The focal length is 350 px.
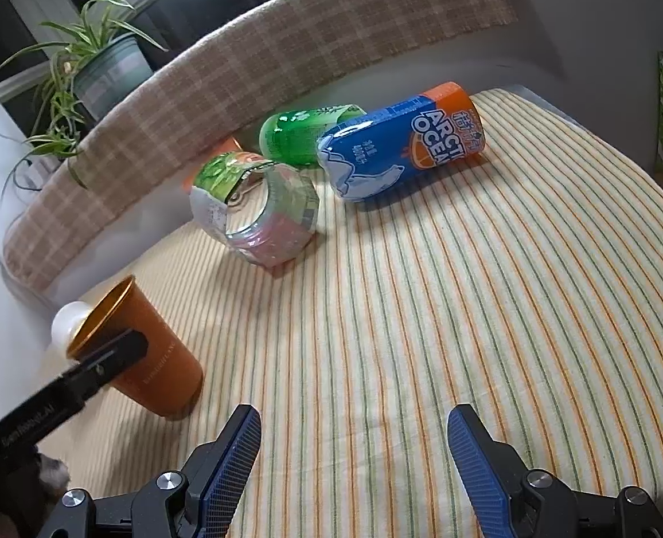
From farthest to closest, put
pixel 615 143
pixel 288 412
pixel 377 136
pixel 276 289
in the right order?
pixel 615 143 → pixel 276 289 → pixel 377 136 → pixel 288 412

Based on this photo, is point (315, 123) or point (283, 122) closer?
point (315, 123)

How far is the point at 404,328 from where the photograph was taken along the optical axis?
0.19 metres

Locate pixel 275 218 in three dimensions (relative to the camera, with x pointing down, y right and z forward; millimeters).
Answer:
(-38, -41, 258)

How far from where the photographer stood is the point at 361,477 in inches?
5.67

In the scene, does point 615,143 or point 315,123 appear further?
point 615,143

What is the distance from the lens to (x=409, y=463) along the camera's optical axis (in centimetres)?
13.9

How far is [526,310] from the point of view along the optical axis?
16.4 centimetres

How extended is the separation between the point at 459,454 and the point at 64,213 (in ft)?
2.05

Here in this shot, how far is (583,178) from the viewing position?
20.3cm

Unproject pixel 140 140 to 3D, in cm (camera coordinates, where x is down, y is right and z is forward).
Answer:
(-18.3, -26.0, 41.2)

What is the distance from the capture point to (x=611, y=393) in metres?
0.11

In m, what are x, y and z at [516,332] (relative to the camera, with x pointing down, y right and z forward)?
(0.030, 0.093, 0.159)

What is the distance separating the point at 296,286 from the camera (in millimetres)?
259

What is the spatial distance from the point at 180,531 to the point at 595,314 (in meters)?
0.19

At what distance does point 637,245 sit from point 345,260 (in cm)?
19.8

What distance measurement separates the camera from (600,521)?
0.153 feet

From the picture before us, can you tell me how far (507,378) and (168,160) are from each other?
473 mm

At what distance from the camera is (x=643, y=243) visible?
0.15 m

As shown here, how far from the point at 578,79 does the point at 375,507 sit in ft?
1.92

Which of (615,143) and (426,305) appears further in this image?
(615,143)

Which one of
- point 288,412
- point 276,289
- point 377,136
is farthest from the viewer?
point 276,289

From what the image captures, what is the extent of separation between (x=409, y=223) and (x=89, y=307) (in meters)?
0.32
